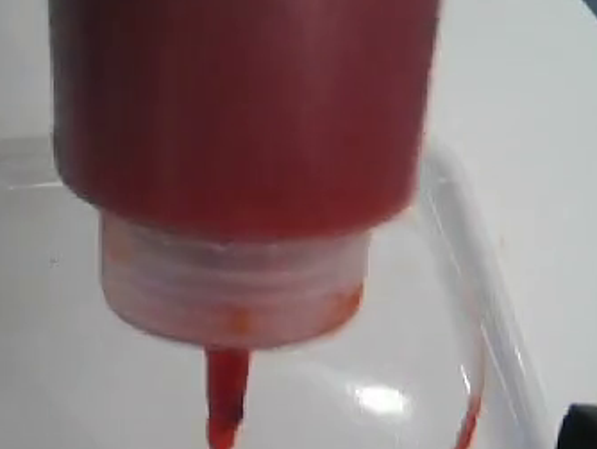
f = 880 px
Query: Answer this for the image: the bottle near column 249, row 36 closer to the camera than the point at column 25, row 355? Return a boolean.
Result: True
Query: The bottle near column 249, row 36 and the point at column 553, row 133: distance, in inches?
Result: About 11.2 in
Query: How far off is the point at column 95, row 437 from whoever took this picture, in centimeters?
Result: About 27.2 cm
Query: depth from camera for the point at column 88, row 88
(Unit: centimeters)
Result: About 12.7 cm
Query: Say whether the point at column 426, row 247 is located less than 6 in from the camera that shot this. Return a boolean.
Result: False
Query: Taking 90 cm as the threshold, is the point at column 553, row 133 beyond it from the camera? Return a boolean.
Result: False
